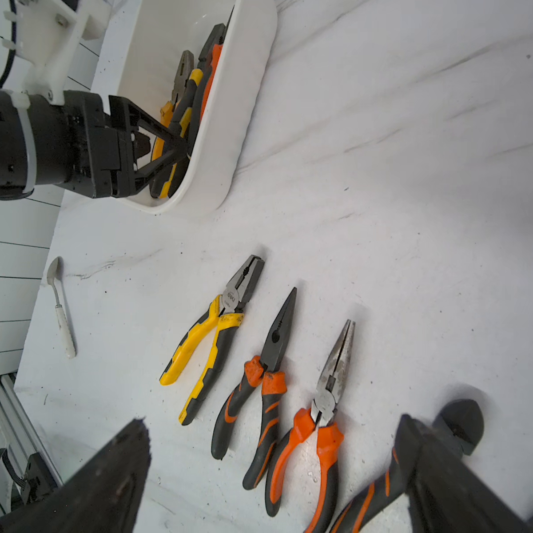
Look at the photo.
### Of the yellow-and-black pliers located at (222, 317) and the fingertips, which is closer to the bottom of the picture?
The fingertips are closer to the bottom edge than the yellow-and-black pliers located at (222, 317).

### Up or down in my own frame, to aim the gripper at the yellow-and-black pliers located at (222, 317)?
It's down in the gripper's frame.

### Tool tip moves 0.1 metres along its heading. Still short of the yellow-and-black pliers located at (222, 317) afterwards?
Yes

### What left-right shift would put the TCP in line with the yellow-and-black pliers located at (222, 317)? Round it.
0.05 metres to the left, more or less.

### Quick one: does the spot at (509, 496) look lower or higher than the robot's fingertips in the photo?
The spot at (509, 496) is lower in the photo.

